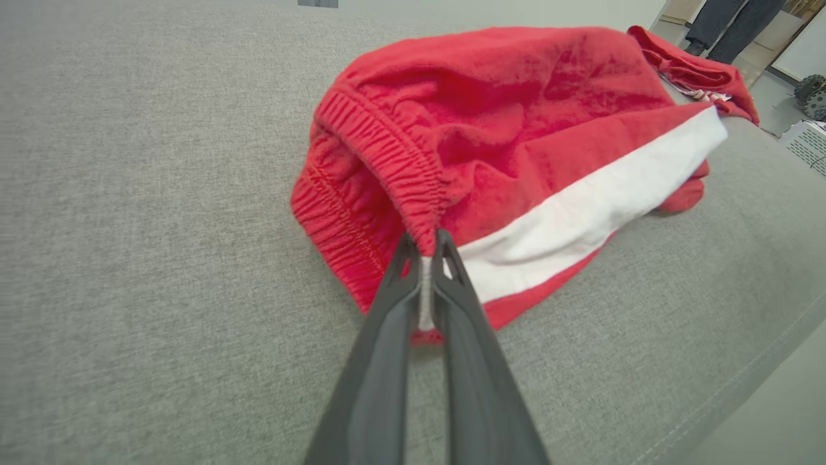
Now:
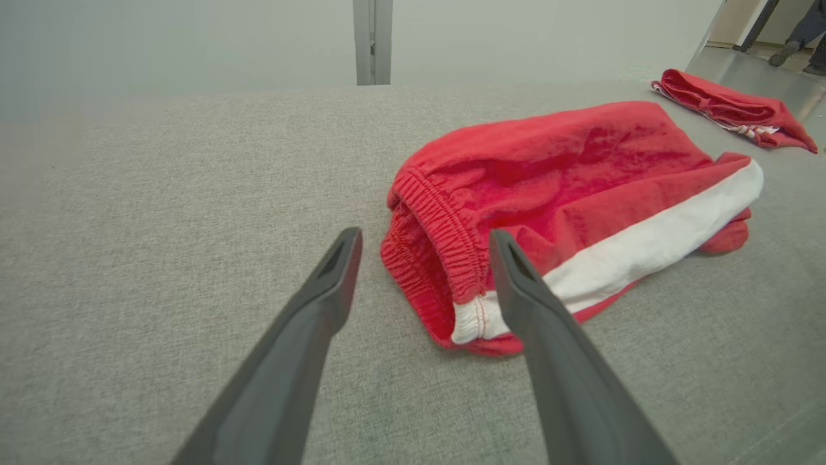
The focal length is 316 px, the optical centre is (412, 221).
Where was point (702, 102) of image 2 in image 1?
[663, 63]
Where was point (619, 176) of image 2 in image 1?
[586, 119]
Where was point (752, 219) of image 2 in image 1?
[707, 179]
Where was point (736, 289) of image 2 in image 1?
[687, 252]
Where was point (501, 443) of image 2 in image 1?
[430, 432]
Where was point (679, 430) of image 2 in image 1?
[627, 403]
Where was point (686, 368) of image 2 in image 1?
[636, 335]
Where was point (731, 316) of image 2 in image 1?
[681, 280]
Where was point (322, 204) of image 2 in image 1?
[222, 136]
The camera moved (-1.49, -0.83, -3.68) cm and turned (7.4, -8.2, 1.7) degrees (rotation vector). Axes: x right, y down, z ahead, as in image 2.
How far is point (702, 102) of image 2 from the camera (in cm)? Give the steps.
Same point in image 1: (663, 63)
Lens distortion: too large to triangulate
Estimated depth ≈ 41.6 cm
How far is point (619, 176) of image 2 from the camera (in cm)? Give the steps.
Same point in image 1: (586, 119)
Lens distortion: small
Corrected for the turn = (586, 119) rotated by (-7.4, 8.2, -1.7) degrees = (640, 149)
Parallax in y = 149 - 176 = -27 px
Pixels from centre = 149 - 221 = -72 px
Depth = (focal length · move down - pixels from centre · move ahead) / parallax = (316 · (-0.83) - (-72) · (-3.68)) / (-27) = (-262.28 - 264.96) / (-27) = -527.24 / (-27) = 19.5 cm
